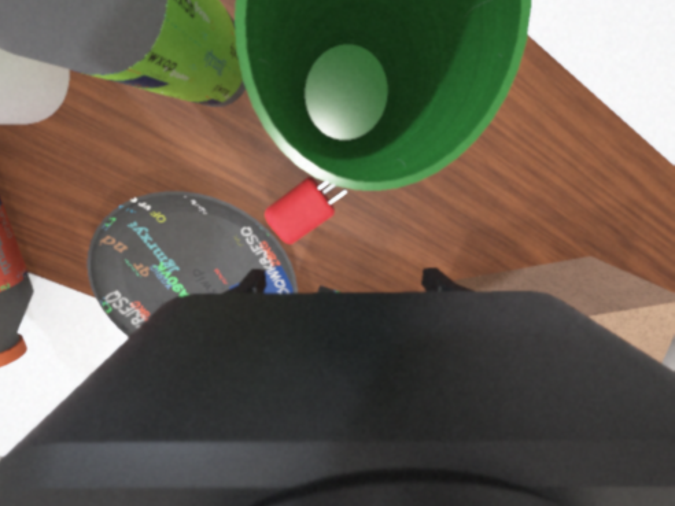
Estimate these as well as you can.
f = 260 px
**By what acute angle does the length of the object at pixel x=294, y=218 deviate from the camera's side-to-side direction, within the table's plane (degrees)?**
35 deg.

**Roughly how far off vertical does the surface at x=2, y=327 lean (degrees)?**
18 deg.

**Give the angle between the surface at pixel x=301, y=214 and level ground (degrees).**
0 deg.

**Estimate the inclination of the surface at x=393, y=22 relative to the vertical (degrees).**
7 deg.

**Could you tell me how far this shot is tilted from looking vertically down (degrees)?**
25 deg.

